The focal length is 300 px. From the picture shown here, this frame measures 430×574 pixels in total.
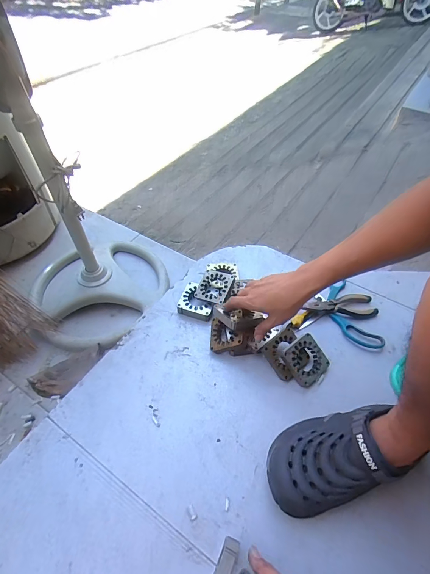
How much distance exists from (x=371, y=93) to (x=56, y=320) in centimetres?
254.2

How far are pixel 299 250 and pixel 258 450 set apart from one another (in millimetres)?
664

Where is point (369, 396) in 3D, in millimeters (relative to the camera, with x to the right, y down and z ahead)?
(280, 199, 551)

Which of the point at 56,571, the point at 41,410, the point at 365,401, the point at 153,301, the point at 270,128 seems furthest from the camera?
the point at 270,128

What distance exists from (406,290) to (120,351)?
64.4 centimetres

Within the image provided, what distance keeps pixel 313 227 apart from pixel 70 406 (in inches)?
35.14

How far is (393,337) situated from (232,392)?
1.164ft

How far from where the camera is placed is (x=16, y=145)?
854mm

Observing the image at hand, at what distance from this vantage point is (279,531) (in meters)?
0.432

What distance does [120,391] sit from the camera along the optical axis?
55.3 centimetres

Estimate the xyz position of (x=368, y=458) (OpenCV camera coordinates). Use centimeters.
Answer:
(20.2, 22.5, 39.9)

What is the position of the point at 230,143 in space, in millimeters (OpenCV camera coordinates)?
(118, -1096, 2329)

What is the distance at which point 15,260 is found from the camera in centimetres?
101.0

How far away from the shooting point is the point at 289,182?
1.469 meters

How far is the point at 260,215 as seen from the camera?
1.263m

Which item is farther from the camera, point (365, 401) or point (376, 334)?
point (376, 334)

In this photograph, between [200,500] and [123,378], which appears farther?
[123,378]

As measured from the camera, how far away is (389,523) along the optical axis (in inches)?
17.44

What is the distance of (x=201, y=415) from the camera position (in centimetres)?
53.0

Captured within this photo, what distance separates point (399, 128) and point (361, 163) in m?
0.276

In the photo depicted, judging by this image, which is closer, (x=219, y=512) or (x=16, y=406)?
(x=219, y=512)

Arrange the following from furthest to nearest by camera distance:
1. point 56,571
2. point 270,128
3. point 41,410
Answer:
point 270,128 > point 41,410 > point 56,571

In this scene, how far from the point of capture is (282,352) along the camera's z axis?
56.5cm
